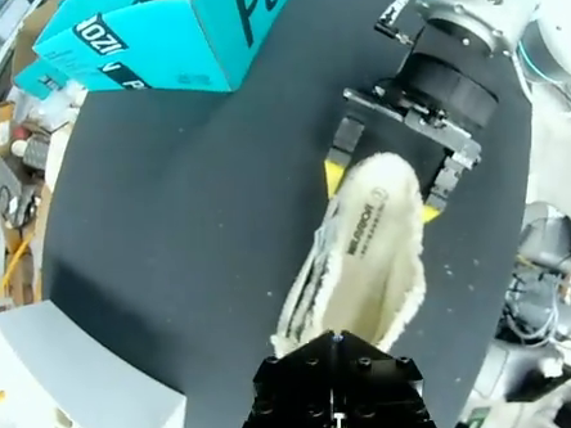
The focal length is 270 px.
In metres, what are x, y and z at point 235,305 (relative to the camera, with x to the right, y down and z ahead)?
(-0.055, 0.096, 0.277)

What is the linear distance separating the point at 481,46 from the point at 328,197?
0.193m

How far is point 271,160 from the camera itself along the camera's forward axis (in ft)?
0.939

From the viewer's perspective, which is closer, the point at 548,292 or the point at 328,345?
the point at 328,345

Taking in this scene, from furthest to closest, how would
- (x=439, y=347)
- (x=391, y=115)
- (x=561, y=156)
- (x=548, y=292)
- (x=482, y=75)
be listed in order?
1. (x=561, y=156)
2. (x=548, y=292)
3. (x=439, y=347)
4. (x=391, y=115)
5. (x=482, y=75)

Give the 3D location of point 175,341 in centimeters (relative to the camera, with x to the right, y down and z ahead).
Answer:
(-13.7, 14.4, 27.8)

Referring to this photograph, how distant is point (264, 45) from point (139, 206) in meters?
0.245

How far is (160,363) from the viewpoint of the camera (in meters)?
0.277

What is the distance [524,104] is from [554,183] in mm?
1319

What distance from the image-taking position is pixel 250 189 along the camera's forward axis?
285mm

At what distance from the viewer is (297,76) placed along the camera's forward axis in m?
0.292

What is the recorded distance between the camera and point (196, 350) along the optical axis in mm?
276

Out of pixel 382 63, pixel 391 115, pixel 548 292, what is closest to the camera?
pixel 391 115

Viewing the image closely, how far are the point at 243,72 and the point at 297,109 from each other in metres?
0.084

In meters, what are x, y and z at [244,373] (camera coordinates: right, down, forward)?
(-0.054, 0.178, 0.270)

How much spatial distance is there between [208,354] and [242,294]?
86 millimetres

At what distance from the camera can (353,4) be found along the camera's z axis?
298mm

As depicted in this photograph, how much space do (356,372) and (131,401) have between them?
297 millimetres

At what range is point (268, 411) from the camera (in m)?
0.062

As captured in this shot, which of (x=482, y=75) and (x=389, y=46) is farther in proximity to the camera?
(x=389, y=46)

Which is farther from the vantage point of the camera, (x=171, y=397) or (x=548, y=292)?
(x=548, y=292)

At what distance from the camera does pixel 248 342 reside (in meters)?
0.273

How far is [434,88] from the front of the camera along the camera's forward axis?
5.30 inches
